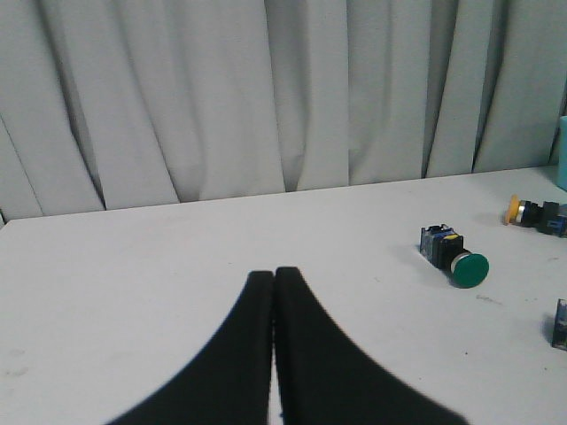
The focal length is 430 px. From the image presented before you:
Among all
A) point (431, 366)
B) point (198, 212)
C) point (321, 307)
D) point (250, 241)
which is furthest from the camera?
point (198, 212)

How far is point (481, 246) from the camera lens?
0.52 m

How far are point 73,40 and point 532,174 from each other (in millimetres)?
683

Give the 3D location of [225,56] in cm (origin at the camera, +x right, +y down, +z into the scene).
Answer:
(-7.7, -18.1, 57.6)

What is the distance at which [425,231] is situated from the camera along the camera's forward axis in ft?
1.62

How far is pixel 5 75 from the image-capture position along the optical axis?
0.56 meters

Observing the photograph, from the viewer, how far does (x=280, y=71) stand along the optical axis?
0.60 m

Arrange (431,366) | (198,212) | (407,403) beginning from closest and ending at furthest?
(407,403) → (431,366) → (198,212)

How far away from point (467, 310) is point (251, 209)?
338 millimetres

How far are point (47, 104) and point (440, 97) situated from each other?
54.8 centimetres

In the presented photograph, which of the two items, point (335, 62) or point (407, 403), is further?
point (335, 62)

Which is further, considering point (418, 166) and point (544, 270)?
point (418, 166)

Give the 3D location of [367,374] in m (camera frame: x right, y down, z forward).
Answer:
(0.013, 0.029, 0.069)

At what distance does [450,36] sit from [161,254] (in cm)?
48.4

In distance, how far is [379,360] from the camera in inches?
14.47

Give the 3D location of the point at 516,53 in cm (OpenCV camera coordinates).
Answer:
(32.1, -19.3, 60.6)

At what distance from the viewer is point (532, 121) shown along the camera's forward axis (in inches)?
26.04

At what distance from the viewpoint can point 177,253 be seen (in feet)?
1.81

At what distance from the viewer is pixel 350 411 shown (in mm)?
61

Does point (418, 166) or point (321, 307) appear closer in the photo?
point (321, 307)

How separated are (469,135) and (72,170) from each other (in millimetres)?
591

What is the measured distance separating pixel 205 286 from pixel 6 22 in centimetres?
40.3

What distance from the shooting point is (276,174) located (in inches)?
26.28
